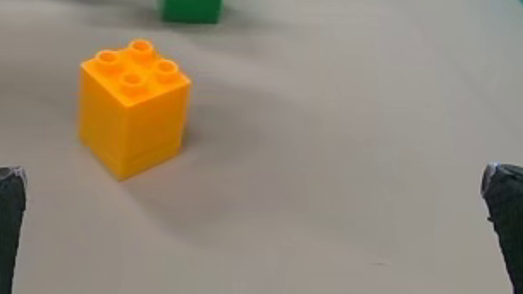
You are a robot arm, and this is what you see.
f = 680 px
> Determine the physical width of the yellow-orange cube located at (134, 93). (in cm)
Approximately 4.1 cm.
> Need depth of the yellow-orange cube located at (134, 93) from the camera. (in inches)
Estimated at 9.4 in.
